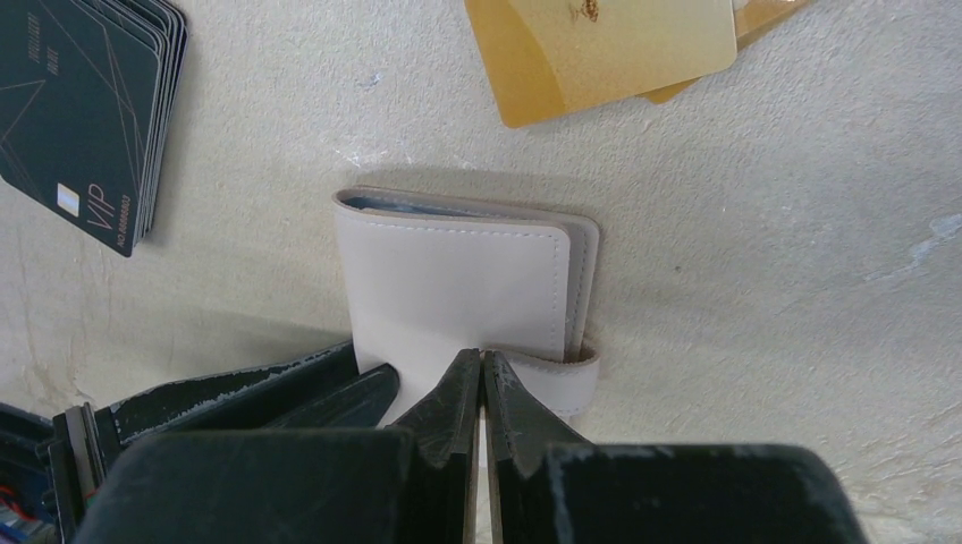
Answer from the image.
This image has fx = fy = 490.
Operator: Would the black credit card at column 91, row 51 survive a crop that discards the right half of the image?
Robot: yes
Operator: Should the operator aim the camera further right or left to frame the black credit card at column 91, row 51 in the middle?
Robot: left
